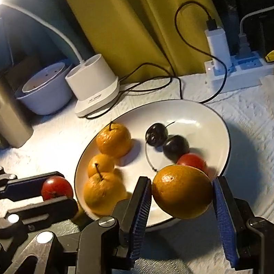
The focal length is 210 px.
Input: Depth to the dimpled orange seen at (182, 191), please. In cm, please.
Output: 10.8 cm
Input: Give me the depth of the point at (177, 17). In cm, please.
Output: 29.4 cm
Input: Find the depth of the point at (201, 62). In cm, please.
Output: 34.4 cm
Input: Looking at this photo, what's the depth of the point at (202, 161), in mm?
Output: 183 mm
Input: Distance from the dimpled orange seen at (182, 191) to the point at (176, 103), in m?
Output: 0.175 m
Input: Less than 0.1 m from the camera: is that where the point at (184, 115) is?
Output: nope
